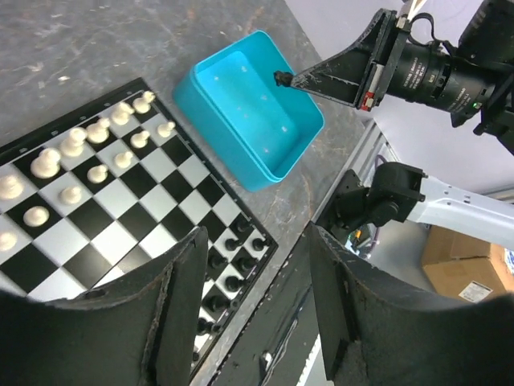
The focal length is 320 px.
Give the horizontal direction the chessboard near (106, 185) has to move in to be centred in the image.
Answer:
right
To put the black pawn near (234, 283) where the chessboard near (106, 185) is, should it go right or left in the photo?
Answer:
left
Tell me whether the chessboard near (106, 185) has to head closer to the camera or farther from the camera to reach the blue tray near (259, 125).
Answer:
farther
